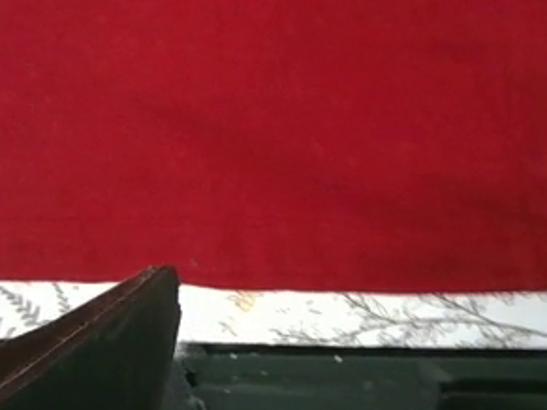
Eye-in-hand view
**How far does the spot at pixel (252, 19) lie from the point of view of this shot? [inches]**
11.1in.

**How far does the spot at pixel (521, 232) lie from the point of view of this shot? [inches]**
10.2in.

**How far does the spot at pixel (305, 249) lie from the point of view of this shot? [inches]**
12.0in.

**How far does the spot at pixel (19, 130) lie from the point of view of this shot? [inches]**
14.0in.

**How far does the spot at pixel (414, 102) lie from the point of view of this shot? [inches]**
10.3in.

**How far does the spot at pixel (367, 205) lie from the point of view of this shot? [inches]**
11.2in.

